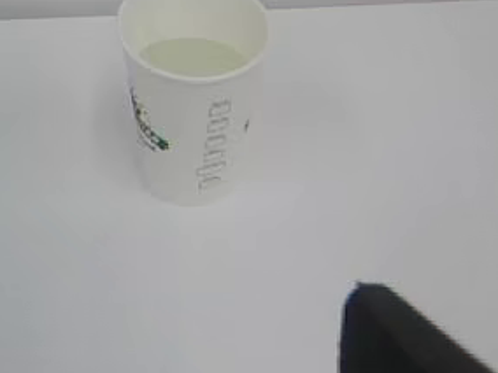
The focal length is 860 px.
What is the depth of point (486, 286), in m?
0.466
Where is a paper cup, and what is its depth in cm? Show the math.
Pixel: (193, 88)
Edges: (128, 91), (256, 91)
Apparent span = 256 − 128 = 128 px
True span ≈ 6.7 cm
Distance = focal length × true span / apparent span = 860 × 6.7 / 128 = 45.0 cm
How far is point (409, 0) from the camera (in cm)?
68.6
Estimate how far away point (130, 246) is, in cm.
49.5
